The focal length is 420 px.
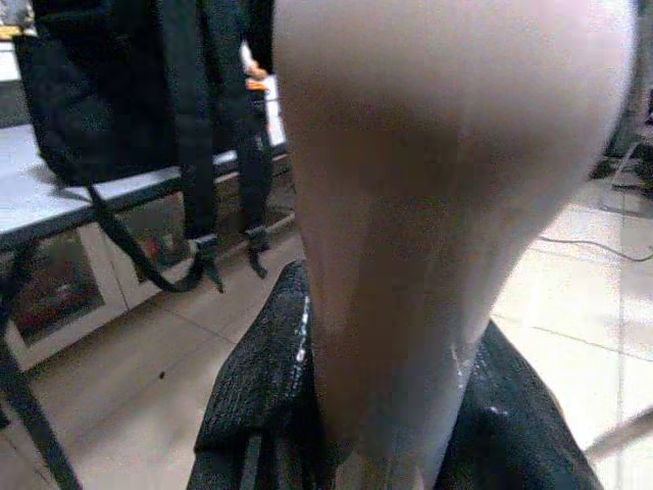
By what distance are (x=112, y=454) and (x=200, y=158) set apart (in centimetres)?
79.7

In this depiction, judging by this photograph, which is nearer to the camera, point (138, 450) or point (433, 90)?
point (433, 90)

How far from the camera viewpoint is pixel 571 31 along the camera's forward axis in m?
0.048

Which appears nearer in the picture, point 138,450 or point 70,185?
point 70,185

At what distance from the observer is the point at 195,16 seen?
0.395 meters

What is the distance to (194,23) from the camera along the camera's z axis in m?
0.395

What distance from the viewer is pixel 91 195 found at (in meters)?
0.443

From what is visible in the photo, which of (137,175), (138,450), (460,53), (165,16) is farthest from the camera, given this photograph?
(138,450)

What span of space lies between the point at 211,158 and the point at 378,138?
0.407m

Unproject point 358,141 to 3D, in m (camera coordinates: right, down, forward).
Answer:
(0.004, -0.014, 0.057)

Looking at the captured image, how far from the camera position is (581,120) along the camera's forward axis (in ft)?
0.177

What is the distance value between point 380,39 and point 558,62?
0.022 metres

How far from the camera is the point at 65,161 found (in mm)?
452

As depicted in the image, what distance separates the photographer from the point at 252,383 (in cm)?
6.2

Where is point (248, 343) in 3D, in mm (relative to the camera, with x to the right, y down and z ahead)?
(-15, 18, 75)

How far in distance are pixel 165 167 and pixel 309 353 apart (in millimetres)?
501

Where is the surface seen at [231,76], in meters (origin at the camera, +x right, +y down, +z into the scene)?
(-0.105, -0.179, 0.442)

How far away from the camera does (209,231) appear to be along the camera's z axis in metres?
0.468

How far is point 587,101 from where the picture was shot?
5.3 cm

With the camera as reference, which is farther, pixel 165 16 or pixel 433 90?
pixel 165 16

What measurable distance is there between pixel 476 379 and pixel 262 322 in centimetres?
3.8

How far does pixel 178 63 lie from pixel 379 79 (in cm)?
39.8

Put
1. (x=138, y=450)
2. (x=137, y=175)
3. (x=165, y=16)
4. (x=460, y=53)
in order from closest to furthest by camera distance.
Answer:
(x=460, y=53) < (x=165, y=16) < (x=137, y=175) < (x=138, y=450)
